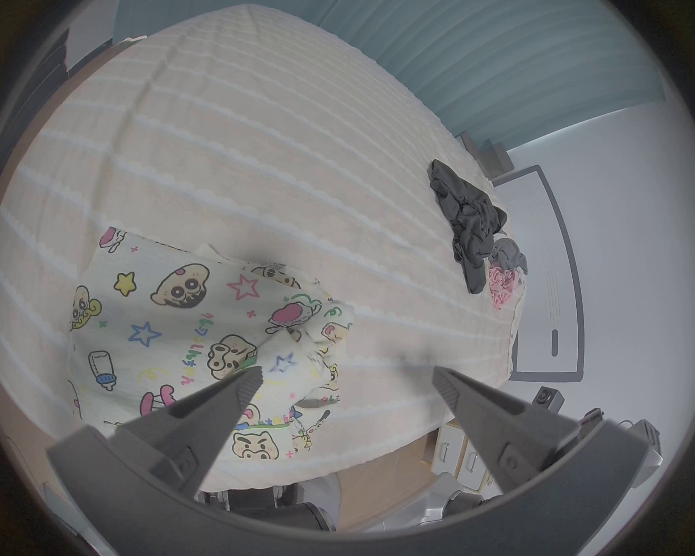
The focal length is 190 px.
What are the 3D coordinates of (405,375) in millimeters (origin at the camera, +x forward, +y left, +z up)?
(318, -109, -182)

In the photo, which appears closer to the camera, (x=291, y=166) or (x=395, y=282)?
(x=291, y=166)

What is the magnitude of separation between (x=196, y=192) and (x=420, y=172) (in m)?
0.55

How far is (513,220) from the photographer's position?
1042 mm

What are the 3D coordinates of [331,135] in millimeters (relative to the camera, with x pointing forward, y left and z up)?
(316, 31, 282)

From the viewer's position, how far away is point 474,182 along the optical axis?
0.83 metres

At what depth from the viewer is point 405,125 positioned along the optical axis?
0.53 metres

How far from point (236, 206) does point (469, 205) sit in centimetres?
59.7

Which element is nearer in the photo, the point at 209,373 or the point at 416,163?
the point at 209,373

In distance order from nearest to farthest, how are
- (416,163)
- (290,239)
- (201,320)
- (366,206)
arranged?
1. (201,320)
2. (290,239)
3. (366,206)
4. (416,163)

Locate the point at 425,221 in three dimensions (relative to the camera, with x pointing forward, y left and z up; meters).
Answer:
(0.445, -0.199, 0.143)

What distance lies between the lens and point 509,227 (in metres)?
0.93

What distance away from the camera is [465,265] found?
0.51 meters

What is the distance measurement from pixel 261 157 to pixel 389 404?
0.45m

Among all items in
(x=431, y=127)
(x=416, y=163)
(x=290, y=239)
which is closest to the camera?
(x=290, y=239)

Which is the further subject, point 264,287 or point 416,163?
point 416,163

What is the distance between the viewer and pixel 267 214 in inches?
8.87

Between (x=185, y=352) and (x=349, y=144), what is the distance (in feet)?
1.41

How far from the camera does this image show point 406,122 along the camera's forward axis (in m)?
0.54

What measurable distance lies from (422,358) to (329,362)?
0.753ft

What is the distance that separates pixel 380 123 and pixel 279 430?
2.229ft

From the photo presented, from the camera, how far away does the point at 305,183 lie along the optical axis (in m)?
0.27

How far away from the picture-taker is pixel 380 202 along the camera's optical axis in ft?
1.17
